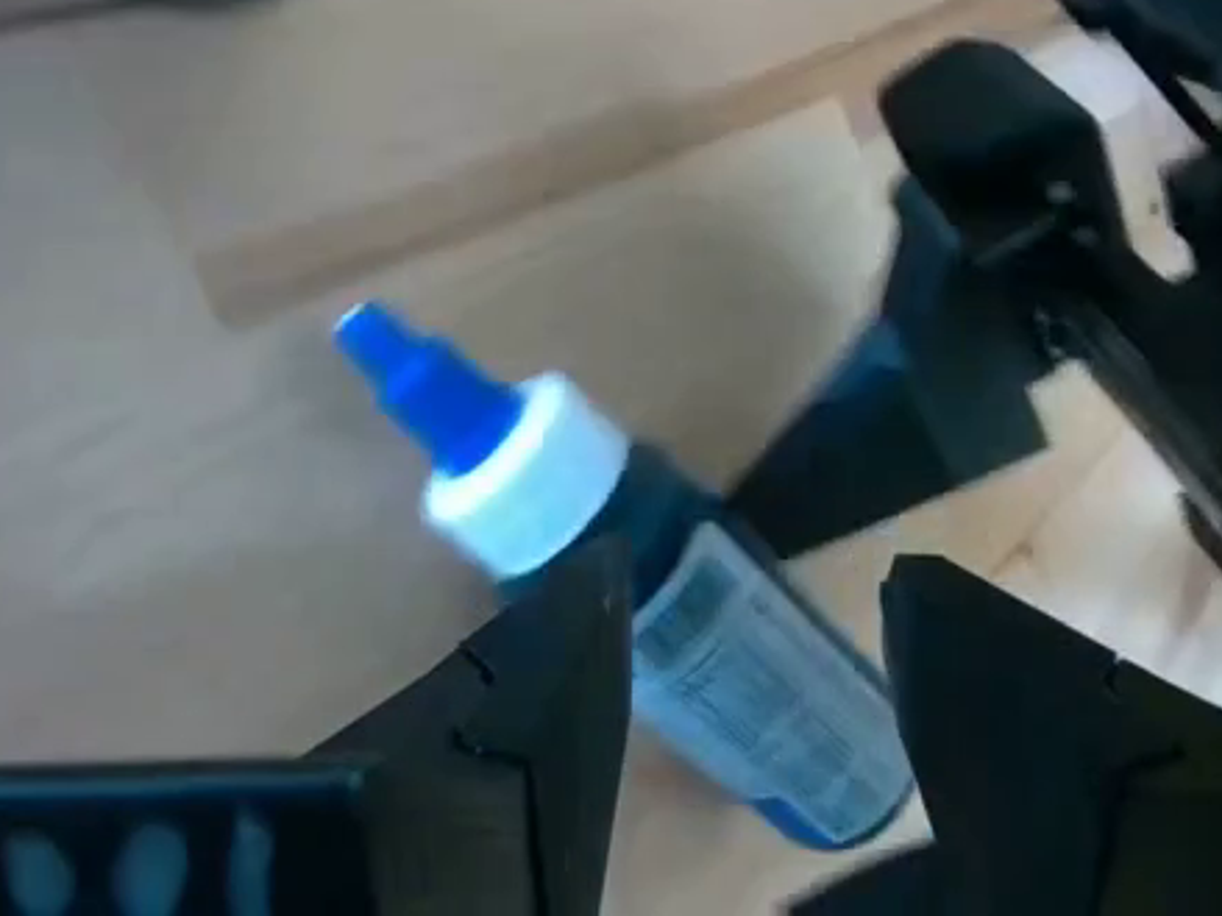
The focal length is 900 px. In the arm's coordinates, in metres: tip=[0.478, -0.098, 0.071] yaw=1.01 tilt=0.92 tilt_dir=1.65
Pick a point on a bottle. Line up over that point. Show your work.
Bottle: at (761, 691)
Where the gripper would land: (516, 576)
Error right in the picture ≈ 0.023 m
Error up in the picture ≈ -0.018 m
Picture right, in the arm's axes = (cos(yaw), sin(yaw)) = (cos(1.01), sin(1.01)) = (0.532, 0.847)
Picture up, in the arm's axes = (-sin(yaw), cos(yaw)) = (-0.847, 0.532)
Move = error right · picture right + error up · picture up = 0.023 · (0.532, 0.847) + (-0.018) · (-0.847, 0.532) = (0.027, 0.010) m
Goal = tip + move = (0.478, -0.098) + (0.027, 0.010) = (0.505, -0.088) m
Distance to move = √(0.027² + 0.010²) = 0.029 m
Lined up before the move (within 0.02 m)? 0.029 ≥ 0.02, so no
